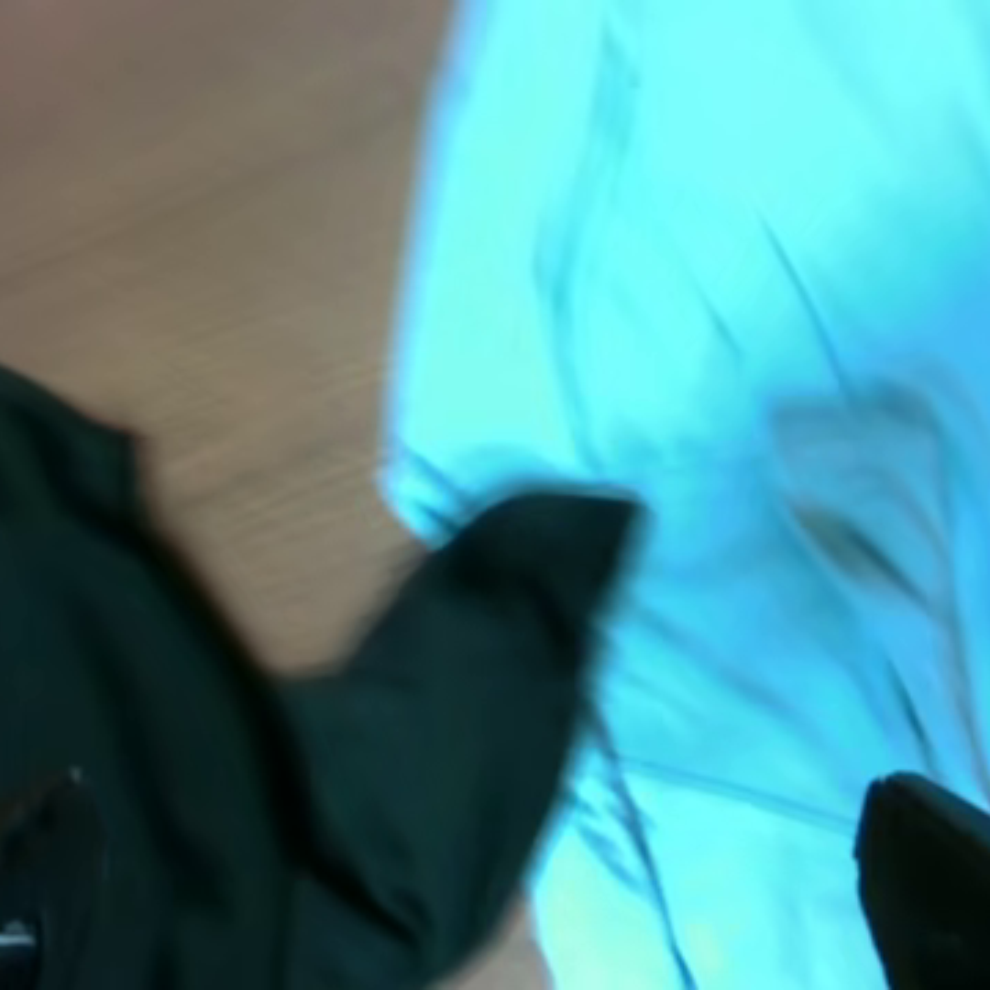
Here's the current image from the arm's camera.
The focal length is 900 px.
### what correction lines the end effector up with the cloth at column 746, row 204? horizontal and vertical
8.7 centimetres right, then 3.5 centimetres up

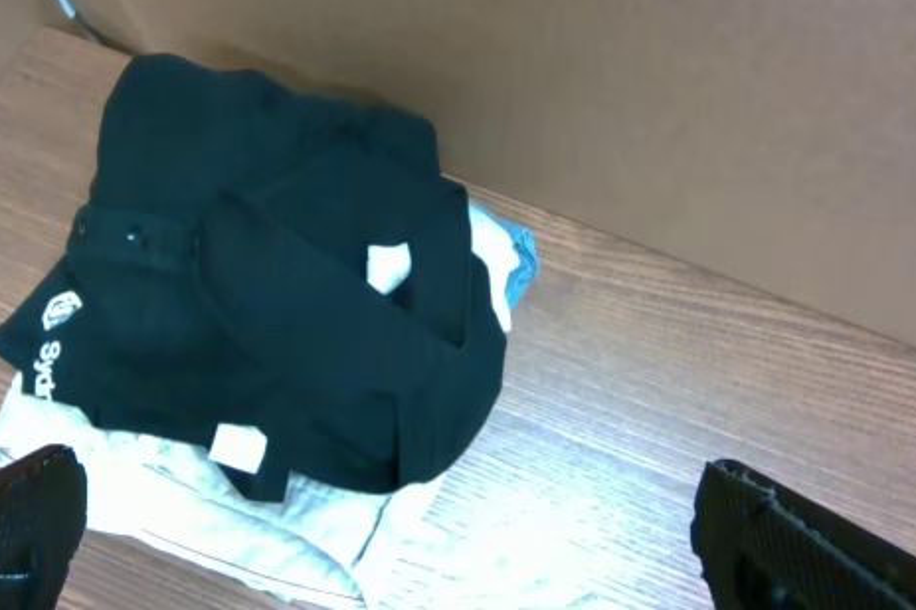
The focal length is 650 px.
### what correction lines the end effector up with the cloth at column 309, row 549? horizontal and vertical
4.7 centimetres left, then 23.8 centimetres down

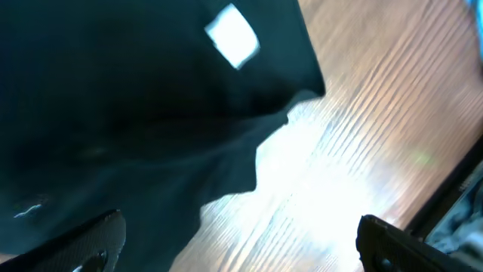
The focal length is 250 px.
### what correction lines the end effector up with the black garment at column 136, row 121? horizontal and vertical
7.7 centimetres left, then 0.3 centimetres up

